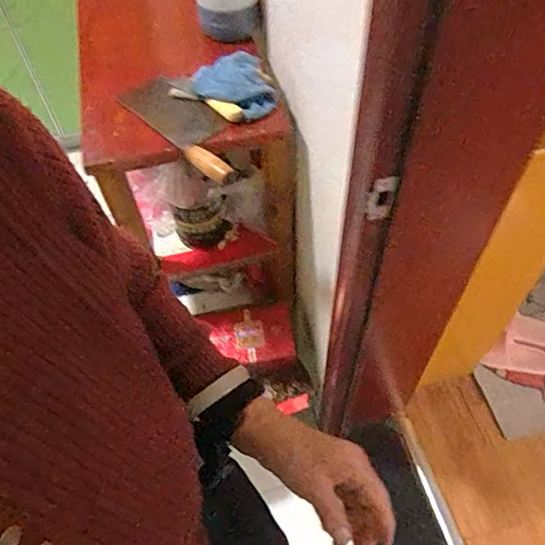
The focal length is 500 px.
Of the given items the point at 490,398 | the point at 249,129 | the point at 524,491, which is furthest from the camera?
the point at 490,398

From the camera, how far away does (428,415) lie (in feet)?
4.64

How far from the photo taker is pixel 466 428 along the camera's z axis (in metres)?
1.40

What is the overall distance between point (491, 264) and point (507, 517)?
649 mm

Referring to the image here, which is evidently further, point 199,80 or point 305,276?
point 305,276

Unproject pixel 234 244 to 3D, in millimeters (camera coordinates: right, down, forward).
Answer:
(-87, -64, 1140)

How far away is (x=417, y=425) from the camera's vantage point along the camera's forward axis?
4.597ft

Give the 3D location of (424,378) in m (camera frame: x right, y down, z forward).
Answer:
(0.451, 0.317, 1.476)

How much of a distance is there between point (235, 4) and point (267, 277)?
61.6 cm

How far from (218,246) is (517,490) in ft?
3.32

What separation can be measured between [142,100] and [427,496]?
3.893ft

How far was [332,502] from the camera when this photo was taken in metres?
0.44

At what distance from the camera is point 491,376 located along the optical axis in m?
1.49

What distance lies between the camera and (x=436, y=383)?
1.47 m

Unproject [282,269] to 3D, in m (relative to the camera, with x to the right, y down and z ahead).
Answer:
(0.024, -0.008, 1.226)

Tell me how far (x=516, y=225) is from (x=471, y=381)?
1.733 feet

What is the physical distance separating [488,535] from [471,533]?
4.3 centimetres

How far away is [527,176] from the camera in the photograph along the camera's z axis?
3.533ft

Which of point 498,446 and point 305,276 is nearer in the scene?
point 305,276

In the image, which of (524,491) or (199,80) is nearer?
(199,80)

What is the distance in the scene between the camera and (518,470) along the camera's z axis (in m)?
1.33

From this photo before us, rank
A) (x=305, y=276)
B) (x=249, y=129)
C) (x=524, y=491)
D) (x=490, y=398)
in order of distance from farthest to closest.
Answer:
(x=490, y=398)
(x=524, y=491)
(x=305, y=276)
(x=249, y=129)

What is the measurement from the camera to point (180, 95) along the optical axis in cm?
86.9
